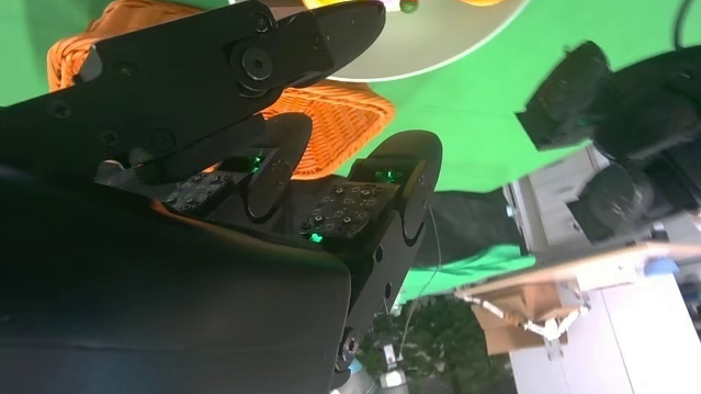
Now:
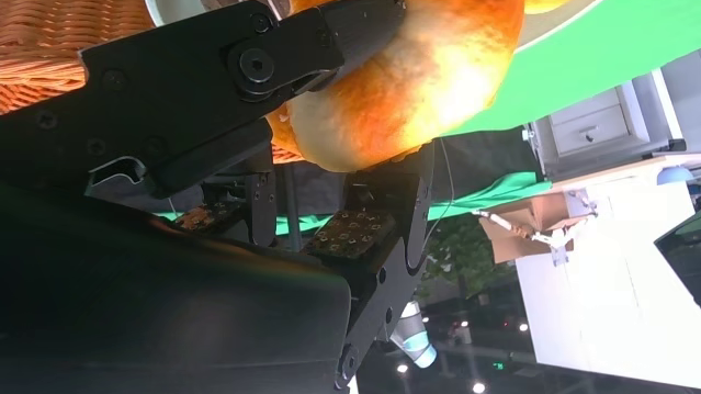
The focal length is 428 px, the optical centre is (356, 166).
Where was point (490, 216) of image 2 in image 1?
[483, 303]
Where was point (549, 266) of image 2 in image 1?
[544, 361]
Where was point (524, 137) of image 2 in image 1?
[509, 214]
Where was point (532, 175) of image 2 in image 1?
[517, 248]
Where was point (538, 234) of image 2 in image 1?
[530, 323]
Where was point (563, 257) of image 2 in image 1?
[557, 351]
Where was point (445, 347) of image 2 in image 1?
out of view
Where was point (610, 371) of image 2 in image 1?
out of view
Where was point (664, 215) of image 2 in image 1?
[656, 309]
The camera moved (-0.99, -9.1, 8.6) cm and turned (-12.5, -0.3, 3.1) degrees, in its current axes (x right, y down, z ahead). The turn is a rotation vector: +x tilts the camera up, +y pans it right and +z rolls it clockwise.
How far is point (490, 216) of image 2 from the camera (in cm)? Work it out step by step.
Match in image 1: (483, 303)
Lens distortion: small
Without the rotation = (483, 303) rotated by (12.5, 0.3, -3.1) degrees = (485, 199)
Disparity in y = 199 − 216 = -17 px
Pixels from centre = 199 − 166 = 33 px
Depth = (focal length × move down − pixels from centre × move ahead) ÷ disparity = (428 × (-9.1) − 33 × 8.6) ÷ (-17) = (-3894.8 − 283.8) ÷ (-17) = -4178.6 ÷ (-17) = 245.8 cm
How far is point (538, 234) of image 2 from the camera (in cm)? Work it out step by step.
Match in image 1: (530, 323)
Lens distortion: small
Without the rotation = (530, 323) rotated by (12.5, 0.3, -3.1) degrees = (529, 215)
Disparity in y = 215 − 234 = -19 px
Pixels from centre = 215 − 166 = 49 px
Depth = (focal length × move down − pixels from centre × move ahead) ÷ disparity = (428 × (-9.1) − 49 × 8.6) ÷ (-19) = (-3894.8 − 421.4) ÷ (-19) = -4316.2 ÷ (-19) = 227.2 cm
